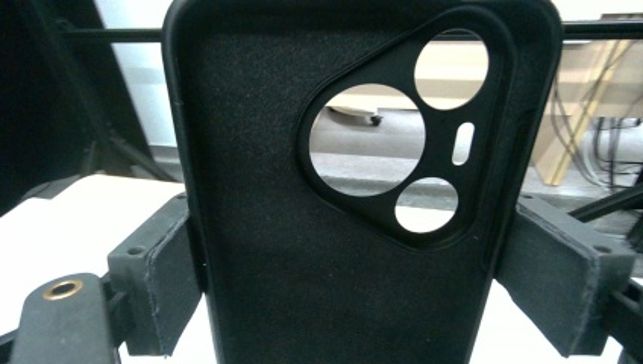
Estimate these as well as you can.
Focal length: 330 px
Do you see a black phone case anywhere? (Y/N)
Y
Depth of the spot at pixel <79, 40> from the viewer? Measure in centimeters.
115.4
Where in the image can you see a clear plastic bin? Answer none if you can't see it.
none
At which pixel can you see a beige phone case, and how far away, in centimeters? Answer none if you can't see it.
none
